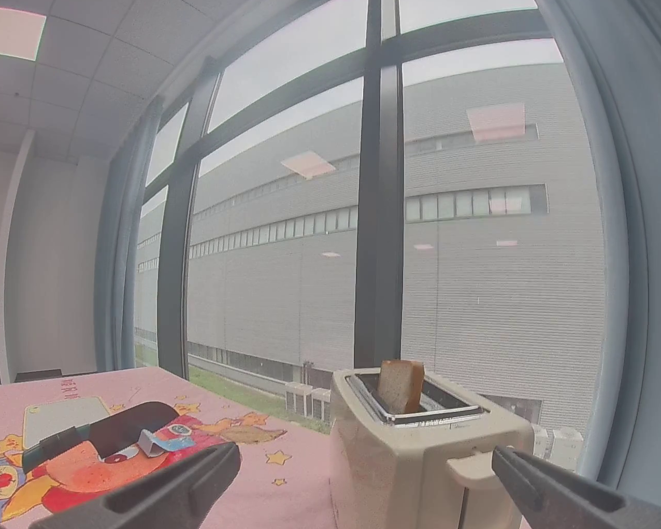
[request] So how far away from us is the surface at (313, 373) in this picture, in centimeters? Format: JSON
[reply] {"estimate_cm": 100.7}
[request] Compute the depth of the toaster at pixel (425, 487) in camera coordinates. In centimeters, please. Format: JSON
[reply] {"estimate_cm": 11.5}
[request] Depth reading at the surface at (311, 267), in centimeters? Format: JSON
[reply] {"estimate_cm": 107.7}
[request] how far apart the surface at (414, 472) and the surface at (418, 147)
In centimeters, please. Format: JSON
[reply] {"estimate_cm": 91.5}
[request] Which lies at the greater depth: the surface at (414, 472) or the surface at (401, 91)? Format: JSON
[reply] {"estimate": "surface at (401, 91)"}
[request] Please determine how far apart the toaster at pixel (425, 487) and the surface at (402, 75) are. In centimeters, please. Format: JSON
[reply] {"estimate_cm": 120.0}
[request] Can you measure the surface at (461, 105) to the surface at (401, 91), in centimeters? Format: JSON
[reply] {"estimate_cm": 23.7}
[request] camera to the surface at (418, 147) distance pls
In centimeters, please. Format: JSON
[reply] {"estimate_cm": 84.5}
